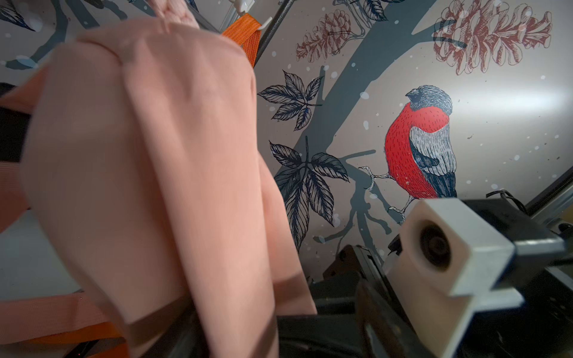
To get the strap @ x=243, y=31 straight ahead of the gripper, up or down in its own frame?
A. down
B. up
B. up
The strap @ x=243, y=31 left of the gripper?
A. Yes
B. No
A. Yes
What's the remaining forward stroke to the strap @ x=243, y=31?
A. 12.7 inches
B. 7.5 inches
A. 12.7 inches
